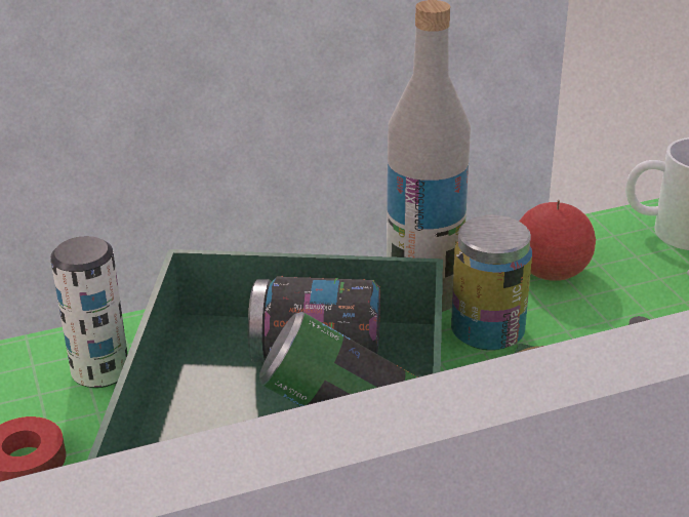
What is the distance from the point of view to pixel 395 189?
1.082 metres

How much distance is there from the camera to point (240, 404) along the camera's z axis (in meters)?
1.025

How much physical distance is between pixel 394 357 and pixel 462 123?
22.4cm

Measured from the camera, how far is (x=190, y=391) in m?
1.041

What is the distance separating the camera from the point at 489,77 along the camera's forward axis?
60.53 inches

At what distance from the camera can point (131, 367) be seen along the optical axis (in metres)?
0.961

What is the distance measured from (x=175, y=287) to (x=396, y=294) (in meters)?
0.211

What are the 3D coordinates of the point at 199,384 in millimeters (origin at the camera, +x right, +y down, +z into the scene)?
(-131, 113, 1050)

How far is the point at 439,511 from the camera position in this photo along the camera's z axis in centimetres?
24.6

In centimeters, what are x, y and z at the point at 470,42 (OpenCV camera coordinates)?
(16.2, -27.8, 149.9)

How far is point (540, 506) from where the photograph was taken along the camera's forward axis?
25.7cm

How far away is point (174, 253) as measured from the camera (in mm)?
1101

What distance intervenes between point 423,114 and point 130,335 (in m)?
0.352

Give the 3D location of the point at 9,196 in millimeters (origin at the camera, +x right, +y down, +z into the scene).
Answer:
(-398, -74, 1382)

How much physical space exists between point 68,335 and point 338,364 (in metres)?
0.270

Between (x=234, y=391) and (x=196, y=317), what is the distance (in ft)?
0.399

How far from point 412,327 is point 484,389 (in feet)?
2.857

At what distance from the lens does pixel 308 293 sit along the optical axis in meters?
1.026
